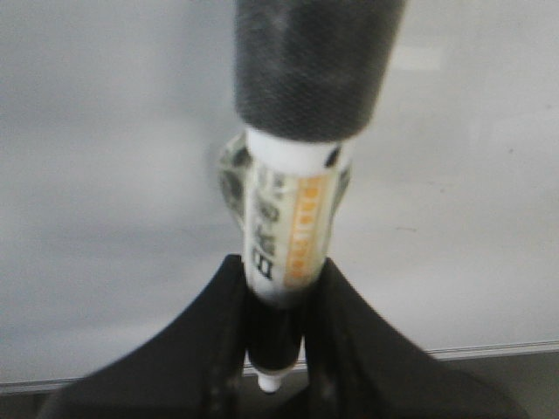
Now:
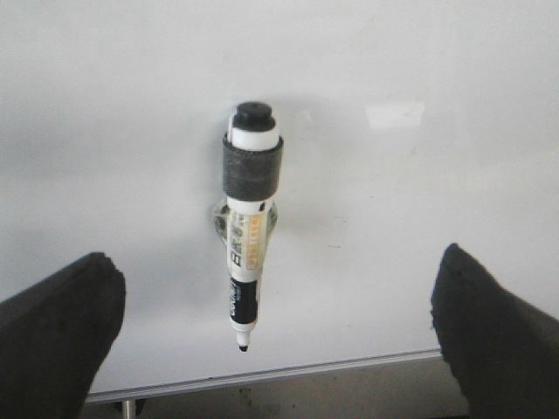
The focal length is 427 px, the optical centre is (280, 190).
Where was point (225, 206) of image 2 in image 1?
[243, 151]
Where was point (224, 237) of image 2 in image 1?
[238, 214]
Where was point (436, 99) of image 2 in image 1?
out of view
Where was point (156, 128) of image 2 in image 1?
out of view
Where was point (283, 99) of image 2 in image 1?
out of view
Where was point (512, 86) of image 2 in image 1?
out of view
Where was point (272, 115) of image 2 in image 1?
out of view
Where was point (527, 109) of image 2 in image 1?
out of view
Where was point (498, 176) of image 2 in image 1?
out of view
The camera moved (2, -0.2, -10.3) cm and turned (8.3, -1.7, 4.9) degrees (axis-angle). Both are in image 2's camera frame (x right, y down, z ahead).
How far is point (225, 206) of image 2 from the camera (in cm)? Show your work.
Same point in image 1: (243, 151)
Lens distortion: small
Corrected for the turn = (243, 151) rotated by (-8.3, 1.7, -4.9) degrees = (255, 216)
Disparity in x = 255 - 225 = 30 px
Pixels from centre = 255 - 280 = -25 px
Depth = (focal length × move right - pixels from centre × move ahead) / disparity = (427 × 2 - (-25) × (-10.3)) / 30 = (854 - 257.5) / 30 = 596.5 / 30 = 19.9 cm
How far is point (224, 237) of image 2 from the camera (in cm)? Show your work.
Same point in image 1: (238, 214)
Lens distortion: small
Corrected for the turn = (238, 214) rotated by (-8.3, 1.7, -4.9) degrees = (255, 280)
Disparity in y = 280 - 237 = 43 px
Pixels from centre = 280 - 190 = 90 px
Depth = (focal length × move down - pixels from centre × move ahead) / disparity = (427 × (-0.2) - 90 × (-10.3)) / 43 = (-85.4 - (-927)) / 43 = 841.6 / 43 = 19.6 cm
